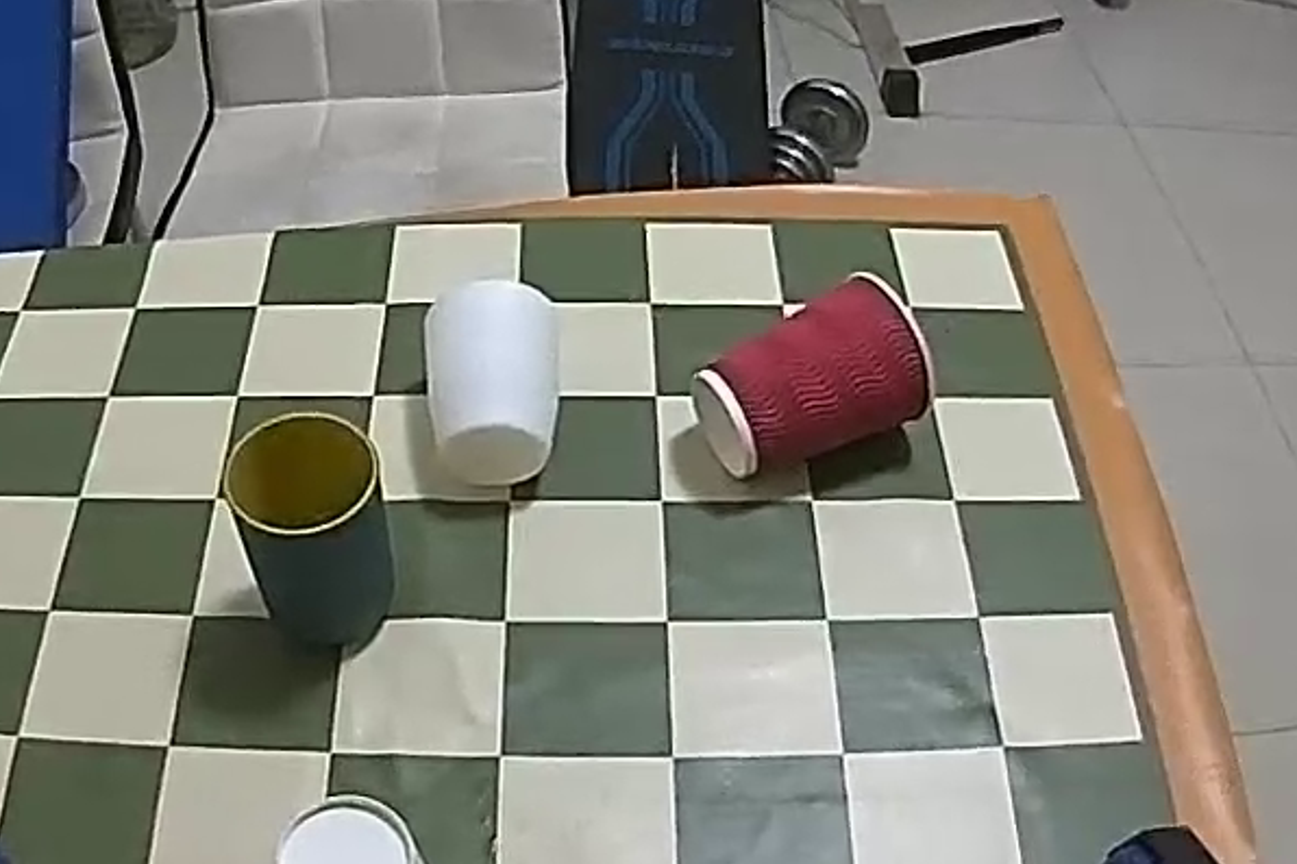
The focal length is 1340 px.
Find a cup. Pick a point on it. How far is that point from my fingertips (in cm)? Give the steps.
Where the fingertips would meet: pixel (553, 825), depth ≈ 12.9 cm
Cup: pixel (299, 486), depth ≈ 59.6 cm
Ahead = object depth − fingertip depth = 59.6 − 12.9 = 46.7 cm
Right of the fingertips ≈ -11.0 cm
Down from the fingertips ≈ -2.3 cm
Distance = √(ahead² + right² + down²) = √(46.7² + (-11.0)² + (-2.3)²) = 48.0 cm
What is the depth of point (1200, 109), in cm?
210.0
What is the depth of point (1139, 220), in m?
1.89
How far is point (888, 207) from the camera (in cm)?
82.6
